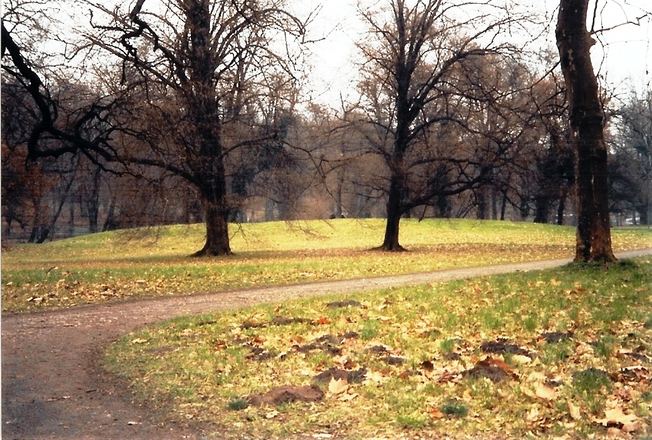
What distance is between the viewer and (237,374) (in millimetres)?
7426

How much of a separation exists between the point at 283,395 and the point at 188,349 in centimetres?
267

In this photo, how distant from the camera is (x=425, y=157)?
97.2 ft

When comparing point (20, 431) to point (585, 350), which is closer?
point (20, 431)

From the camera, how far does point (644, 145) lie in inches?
803

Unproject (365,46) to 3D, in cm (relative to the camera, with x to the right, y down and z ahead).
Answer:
(161, -706, 2830)

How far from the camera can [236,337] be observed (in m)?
9.32

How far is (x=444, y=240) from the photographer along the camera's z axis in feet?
130

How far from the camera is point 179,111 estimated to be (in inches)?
838

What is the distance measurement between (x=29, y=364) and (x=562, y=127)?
1818 centimetres

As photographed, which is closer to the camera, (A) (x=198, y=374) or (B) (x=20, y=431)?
(B) (x=20, y=431)

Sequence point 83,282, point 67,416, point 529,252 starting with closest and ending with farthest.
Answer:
1. point 67,416
2. point 83,282
3. point 529,252

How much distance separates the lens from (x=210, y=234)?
27953mm

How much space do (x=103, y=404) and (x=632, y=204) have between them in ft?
98.0

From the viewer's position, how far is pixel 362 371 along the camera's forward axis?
7.12 m

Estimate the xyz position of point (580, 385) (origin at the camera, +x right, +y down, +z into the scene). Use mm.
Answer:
(2258, 1462, 6172)

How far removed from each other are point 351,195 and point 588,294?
30505 mm

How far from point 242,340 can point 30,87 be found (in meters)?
9.45

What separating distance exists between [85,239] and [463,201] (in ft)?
60.0

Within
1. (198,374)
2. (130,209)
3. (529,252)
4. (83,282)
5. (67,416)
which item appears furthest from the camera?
(529,252)

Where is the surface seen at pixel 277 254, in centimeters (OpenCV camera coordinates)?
(-212, 150, 3045)

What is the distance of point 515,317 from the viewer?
912 centimetres

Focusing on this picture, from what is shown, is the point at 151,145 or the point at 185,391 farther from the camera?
the point at 151,145
